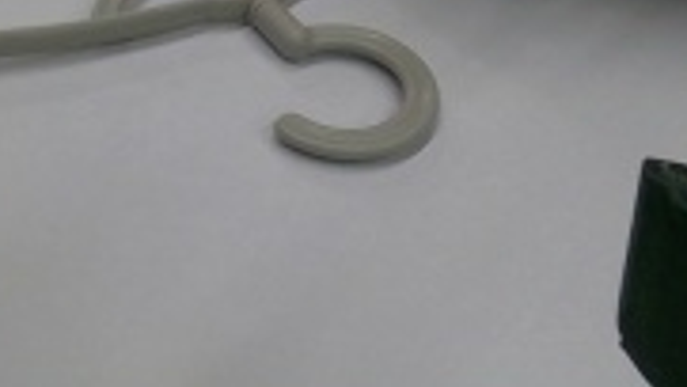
In the comparison between the spot at pixel (495, 142) and the spot at pixel (271, 324), the closer to the camera is the spot at pixel (271, 324).
In the comparison between the spot at pixel (237, 149) and the spot at pixel (597, 70), the closer to the camera is the spot at pixel (237, 149).
In the comparison between the spot at pixel (647, 32) and the spot at pixel (358, 134), the closer to the camera is the spot at pixel (358, 134).
The spot at pixel (537, 51) lies at roughly 32 centimeters from the camera.
Measured in 3D, the distance from the spot at pixel (271, 324) to the spot at pixel (597, 70) is 17 centimeters.
Straight-line distance, the spot at pixel (495, 142) to the spot at pixel (237, 149): 9 centimeters.
